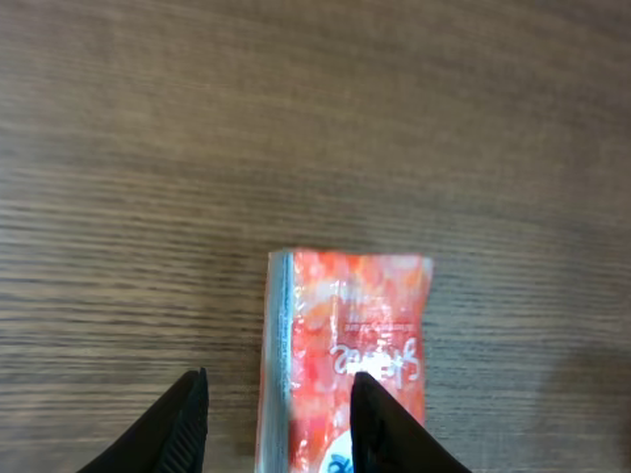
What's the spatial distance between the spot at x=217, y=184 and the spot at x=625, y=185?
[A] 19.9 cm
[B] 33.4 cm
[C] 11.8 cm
A
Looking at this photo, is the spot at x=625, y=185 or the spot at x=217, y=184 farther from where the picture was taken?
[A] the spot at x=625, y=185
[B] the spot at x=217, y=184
A
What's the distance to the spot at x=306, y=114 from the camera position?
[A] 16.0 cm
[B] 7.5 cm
A
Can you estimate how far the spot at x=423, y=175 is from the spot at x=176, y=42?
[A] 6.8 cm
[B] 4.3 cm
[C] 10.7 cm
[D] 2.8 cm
C
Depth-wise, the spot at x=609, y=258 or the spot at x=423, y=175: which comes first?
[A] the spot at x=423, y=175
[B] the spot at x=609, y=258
A
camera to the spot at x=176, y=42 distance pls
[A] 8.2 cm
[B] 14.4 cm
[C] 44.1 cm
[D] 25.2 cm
B
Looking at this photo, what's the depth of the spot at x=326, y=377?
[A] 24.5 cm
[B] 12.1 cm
B
